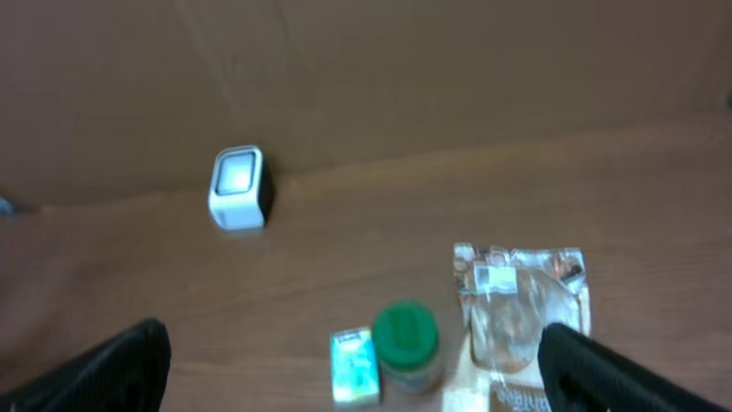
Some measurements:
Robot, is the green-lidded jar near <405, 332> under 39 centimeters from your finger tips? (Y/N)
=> Y
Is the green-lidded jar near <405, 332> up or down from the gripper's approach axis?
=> down
